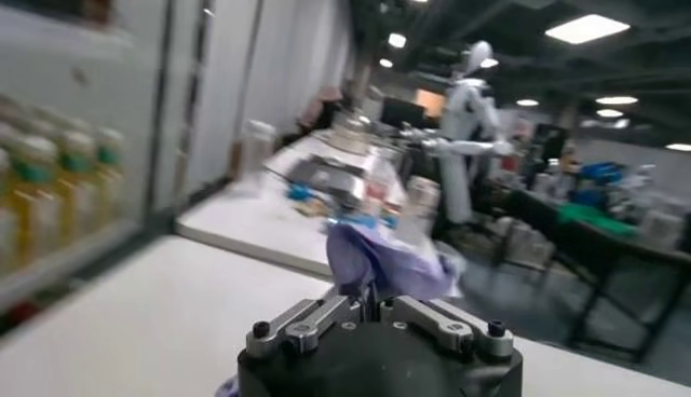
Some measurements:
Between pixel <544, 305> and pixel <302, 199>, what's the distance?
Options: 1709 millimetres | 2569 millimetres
2569 millimetres

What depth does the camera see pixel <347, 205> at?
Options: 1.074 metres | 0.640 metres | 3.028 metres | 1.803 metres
1.074 metres

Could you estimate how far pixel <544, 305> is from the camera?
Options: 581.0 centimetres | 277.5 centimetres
277.5 centimetres

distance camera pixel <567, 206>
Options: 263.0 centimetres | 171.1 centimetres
263.0 centimetres

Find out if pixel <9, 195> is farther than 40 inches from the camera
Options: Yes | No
No

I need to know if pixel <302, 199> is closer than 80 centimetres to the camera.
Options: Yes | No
No

